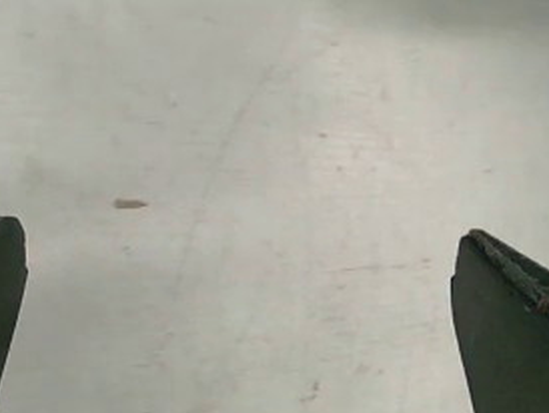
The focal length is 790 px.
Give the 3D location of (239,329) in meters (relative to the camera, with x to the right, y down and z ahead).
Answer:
(-0.014, 0.048, 0.315)

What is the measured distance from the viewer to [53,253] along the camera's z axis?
0.275m

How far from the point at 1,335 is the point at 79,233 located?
0.466 feet

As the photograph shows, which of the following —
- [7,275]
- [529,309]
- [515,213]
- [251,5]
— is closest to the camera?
[529,309]

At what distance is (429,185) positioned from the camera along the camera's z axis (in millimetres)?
367

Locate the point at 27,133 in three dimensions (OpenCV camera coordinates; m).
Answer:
(-0.085, -0.025, 0.269)

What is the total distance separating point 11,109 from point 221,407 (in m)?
0.138

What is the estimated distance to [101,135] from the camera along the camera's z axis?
0.927ft

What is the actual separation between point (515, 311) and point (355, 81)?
24.1 cm

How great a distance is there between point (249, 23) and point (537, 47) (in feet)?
0.568

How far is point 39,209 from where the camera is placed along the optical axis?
0.272 meters

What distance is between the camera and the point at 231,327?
1.025 feet

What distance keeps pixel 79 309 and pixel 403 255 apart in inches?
5.91

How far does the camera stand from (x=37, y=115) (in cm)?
27.0

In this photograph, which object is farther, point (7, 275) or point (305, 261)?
point (305, 261)

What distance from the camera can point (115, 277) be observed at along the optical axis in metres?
0.287

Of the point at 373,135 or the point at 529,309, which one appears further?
the point at 373,135

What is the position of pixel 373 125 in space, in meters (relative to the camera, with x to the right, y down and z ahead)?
(0.044, -0.036, 0.349)

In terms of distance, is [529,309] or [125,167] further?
[125,167]

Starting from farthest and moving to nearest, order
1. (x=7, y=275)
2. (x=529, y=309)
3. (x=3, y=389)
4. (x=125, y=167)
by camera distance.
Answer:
(x=125, y=167) → (x=3, y=389) → (x=7, y=275) → (x=529, y=309)

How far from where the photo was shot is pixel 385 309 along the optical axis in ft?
1.160

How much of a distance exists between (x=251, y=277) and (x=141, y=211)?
5.4 centimetres

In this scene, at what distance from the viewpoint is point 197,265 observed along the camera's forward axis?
30.5cm
